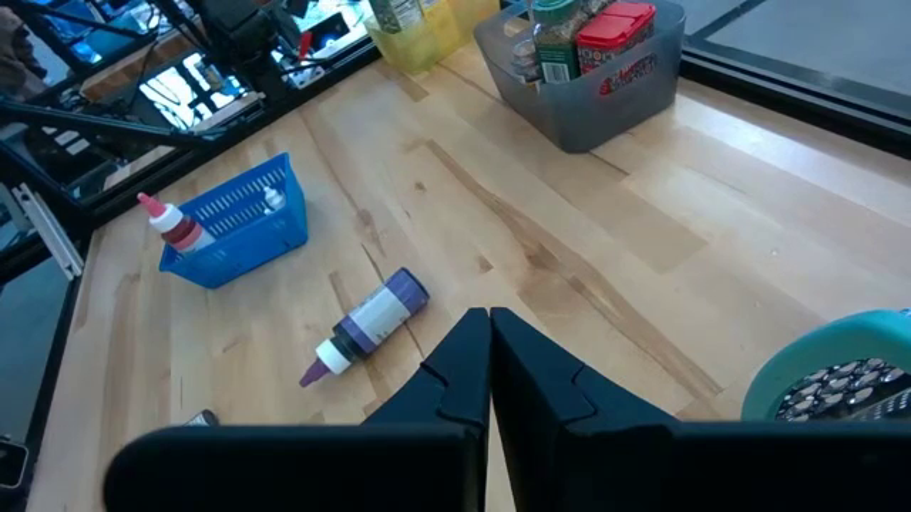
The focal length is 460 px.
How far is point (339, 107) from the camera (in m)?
0.70
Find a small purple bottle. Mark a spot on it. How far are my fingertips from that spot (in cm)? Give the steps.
Where the fingertips would meet: pixel (500, 334), depth ~ 10.9 cm
Small purple bottle: pixel (396, 300), depth ~ 36.1 cm
Forward = object depth - fingertip depth = 36.1 - 10.9 = 25.2 cm
Right of the fingertips ~ -5.7 cm
Down from the fingertips ~ 1.6 cm
Straight-line distance = sqrt(forward**2 + right**2 + down**2) = sqrt(25.2**2 + (-5.7)**2 + 1.6**2) = 25.9 cm
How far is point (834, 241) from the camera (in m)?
0.30
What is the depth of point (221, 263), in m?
0.48
